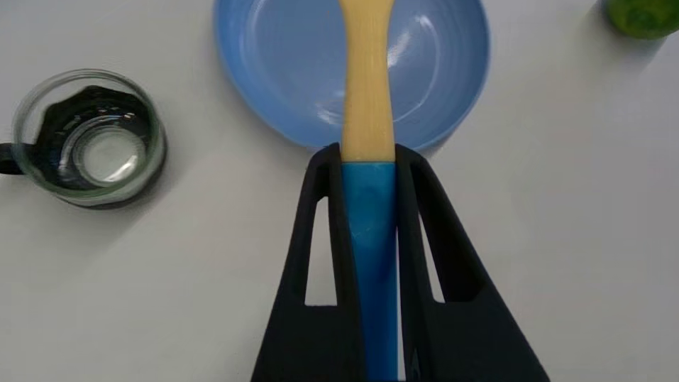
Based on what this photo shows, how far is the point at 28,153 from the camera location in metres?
0.25

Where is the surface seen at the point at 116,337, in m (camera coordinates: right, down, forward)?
(-0.135, 0.089, 0.277)

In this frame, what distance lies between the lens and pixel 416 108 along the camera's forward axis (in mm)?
336

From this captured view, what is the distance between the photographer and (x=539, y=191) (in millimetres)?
345

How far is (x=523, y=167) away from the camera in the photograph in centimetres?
34.7

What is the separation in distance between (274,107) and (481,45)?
0.16 m

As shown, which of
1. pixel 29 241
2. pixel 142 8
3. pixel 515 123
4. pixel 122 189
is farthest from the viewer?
pixel 515 123

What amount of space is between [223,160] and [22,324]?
0.506ft

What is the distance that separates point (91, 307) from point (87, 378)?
0.04 m

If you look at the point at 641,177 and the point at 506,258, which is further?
the point at 641,177

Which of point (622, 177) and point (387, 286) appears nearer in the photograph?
point (387, 286)

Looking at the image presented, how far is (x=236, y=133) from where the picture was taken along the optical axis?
12.48 inches

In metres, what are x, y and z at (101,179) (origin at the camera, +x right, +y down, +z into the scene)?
(-0.154, -0.007, 0.293)

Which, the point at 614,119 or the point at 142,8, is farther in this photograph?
the point at 614,119

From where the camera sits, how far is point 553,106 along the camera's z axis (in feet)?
1.19

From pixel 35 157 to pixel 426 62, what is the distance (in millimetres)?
268

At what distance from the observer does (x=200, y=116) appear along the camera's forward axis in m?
0.32

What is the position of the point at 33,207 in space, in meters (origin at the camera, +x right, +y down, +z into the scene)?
(-0.193, 0.011, 0.286)

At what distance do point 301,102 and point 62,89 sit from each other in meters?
0.15

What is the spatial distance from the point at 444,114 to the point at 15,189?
289 mm

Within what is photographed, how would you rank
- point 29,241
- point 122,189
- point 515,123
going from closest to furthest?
1. point 122,189
2. point 29,241
3. point 515,123

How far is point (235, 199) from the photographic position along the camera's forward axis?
0.31 m

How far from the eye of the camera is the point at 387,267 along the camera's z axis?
0.373 ft
